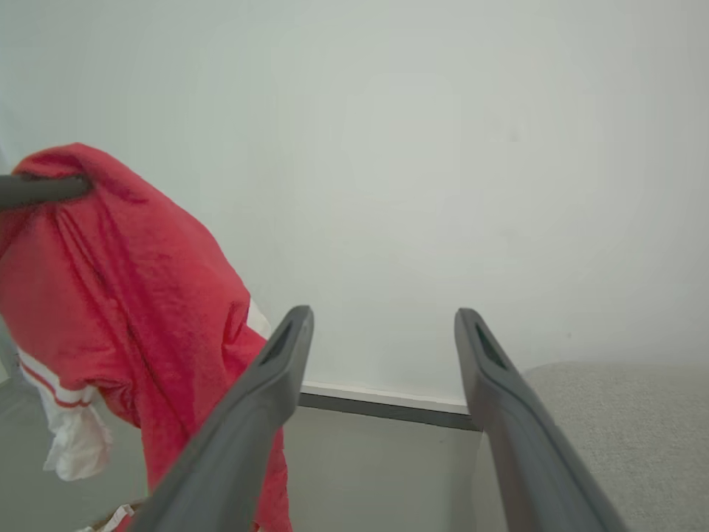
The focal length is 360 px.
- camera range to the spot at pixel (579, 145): 21.2 in
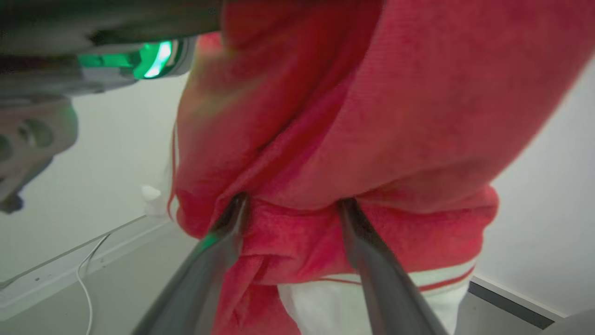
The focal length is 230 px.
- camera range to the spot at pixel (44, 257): 17.9 in
